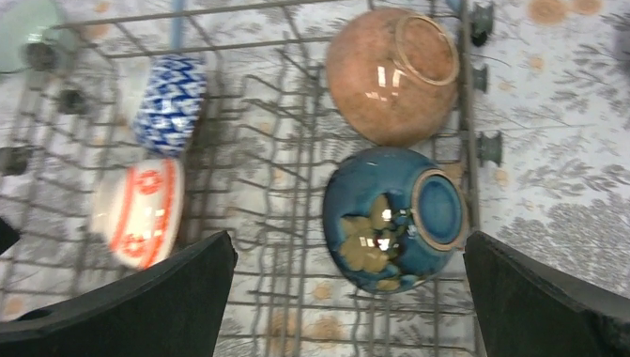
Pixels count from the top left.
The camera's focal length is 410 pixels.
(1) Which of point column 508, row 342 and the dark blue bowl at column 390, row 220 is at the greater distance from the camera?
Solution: The dark blue bowl at column 390, row 220.
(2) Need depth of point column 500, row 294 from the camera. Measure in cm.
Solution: 10.8 centimeters.
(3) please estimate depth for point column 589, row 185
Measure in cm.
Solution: 35.4 centimeters.
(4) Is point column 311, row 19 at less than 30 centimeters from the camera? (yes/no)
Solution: No.
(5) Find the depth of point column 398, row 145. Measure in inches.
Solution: 14.1 inches.
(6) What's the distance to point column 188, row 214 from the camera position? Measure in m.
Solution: 0.453 meters.
